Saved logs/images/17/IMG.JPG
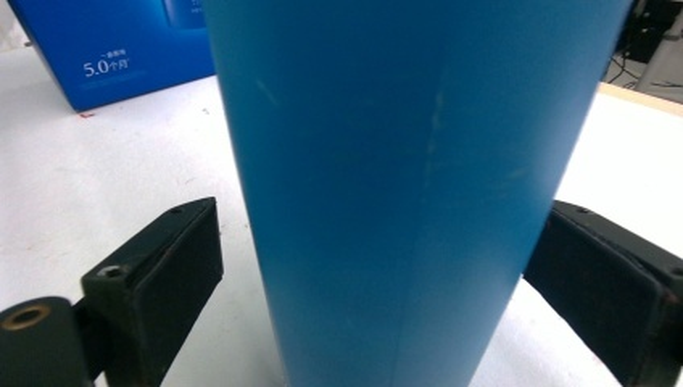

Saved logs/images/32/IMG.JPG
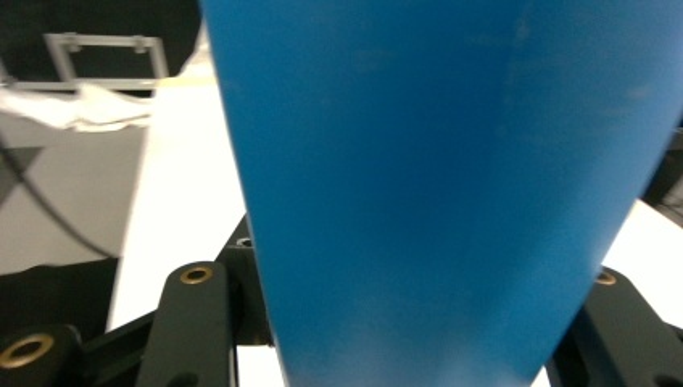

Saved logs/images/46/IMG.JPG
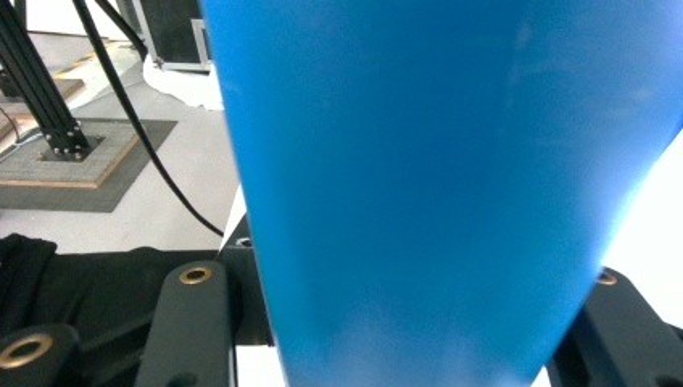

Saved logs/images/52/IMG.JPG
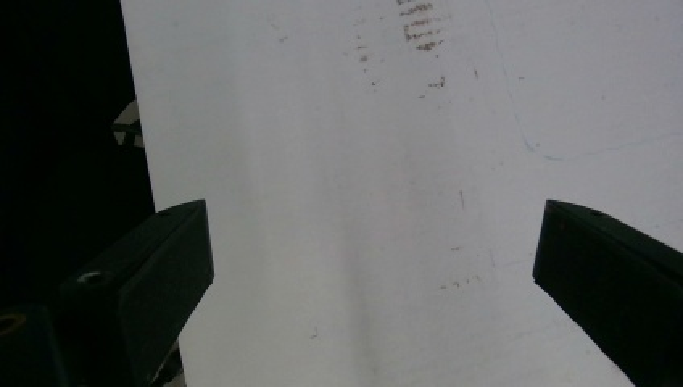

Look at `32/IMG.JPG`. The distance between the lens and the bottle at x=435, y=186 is 0.043 m.
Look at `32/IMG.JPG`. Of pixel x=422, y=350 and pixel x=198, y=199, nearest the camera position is pixel x=422, y=350.
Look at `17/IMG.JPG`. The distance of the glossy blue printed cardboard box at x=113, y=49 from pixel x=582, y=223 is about 0.332 m.
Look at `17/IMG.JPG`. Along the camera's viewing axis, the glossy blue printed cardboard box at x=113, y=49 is 0.277 m out.
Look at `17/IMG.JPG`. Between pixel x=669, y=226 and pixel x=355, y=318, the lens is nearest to pixel x=355, y=318.
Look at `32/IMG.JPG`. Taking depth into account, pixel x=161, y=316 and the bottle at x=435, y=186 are 0.054 m apart.
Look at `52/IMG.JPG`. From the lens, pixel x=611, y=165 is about 0.293 m away.
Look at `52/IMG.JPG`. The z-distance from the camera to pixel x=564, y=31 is 0.301 m.
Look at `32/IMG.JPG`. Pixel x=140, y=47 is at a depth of 1.742 m.
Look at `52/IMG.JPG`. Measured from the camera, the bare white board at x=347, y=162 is 0.280 m away.
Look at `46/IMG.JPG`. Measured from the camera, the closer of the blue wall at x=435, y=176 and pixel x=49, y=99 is the blue wall at x=435, y=176.
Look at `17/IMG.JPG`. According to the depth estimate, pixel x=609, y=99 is 0.304 m from the camera.
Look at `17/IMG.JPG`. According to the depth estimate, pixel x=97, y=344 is 0.058 m from the camera.
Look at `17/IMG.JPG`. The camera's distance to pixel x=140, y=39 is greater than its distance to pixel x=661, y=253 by 0.219 m.
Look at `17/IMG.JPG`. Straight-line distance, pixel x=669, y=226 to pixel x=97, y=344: 0.254 m.
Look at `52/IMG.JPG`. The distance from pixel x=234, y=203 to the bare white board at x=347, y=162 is 0.094 m.
